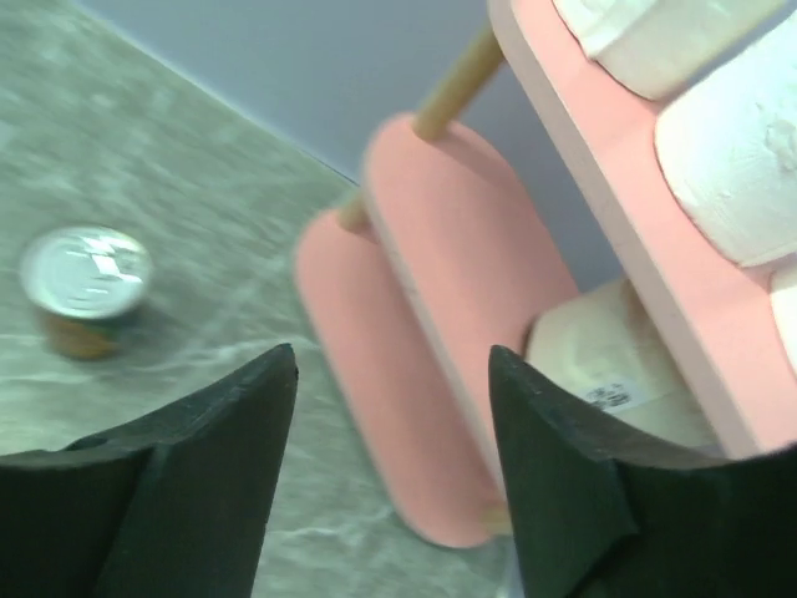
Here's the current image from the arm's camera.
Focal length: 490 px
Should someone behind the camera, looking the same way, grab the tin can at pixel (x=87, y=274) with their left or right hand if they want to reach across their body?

right

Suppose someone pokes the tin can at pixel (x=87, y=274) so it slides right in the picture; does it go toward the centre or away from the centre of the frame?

toward the centre

